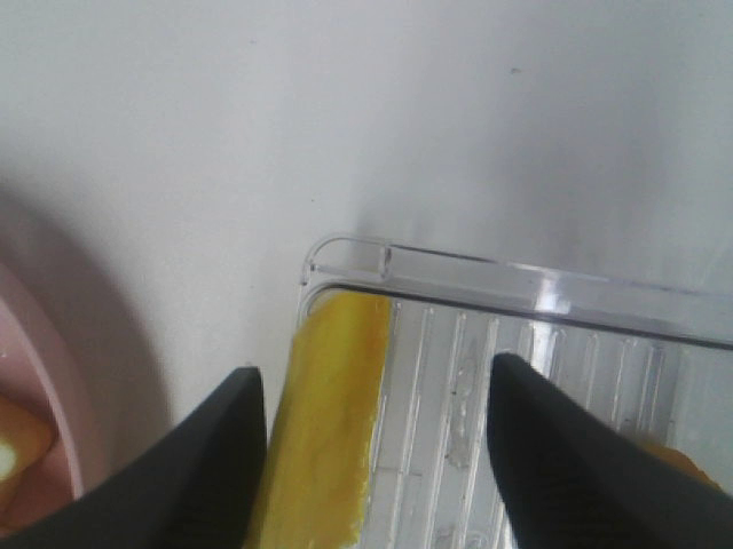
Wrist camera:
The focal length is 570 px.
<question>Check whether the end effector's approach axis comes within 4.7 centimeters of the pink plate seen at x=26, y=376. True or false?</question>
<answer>false</answer>
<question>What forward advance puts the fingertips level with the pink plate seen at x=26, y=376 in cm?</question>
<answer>5.7 centimeters</answer>
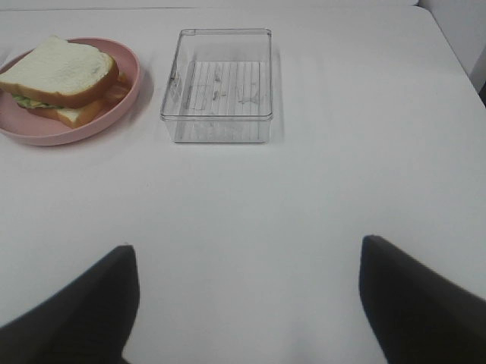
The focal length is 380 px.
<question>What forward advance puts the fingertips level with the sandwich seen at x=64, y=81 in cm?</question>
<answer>38.4 centimeters</answer>
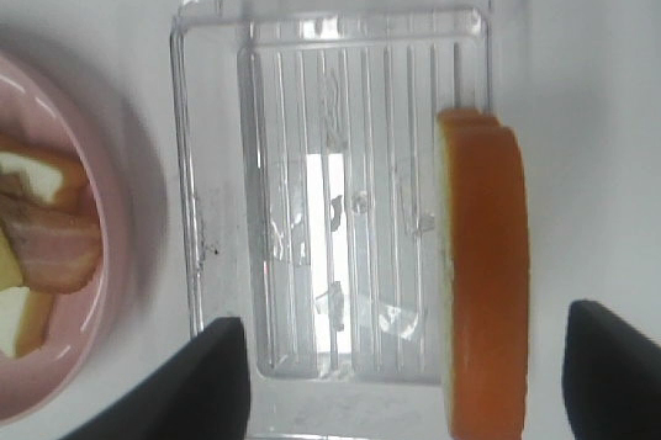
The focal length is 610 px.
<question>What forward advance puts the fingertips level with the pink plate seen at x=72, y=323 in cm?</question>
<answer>18.6 centimeters</answer>
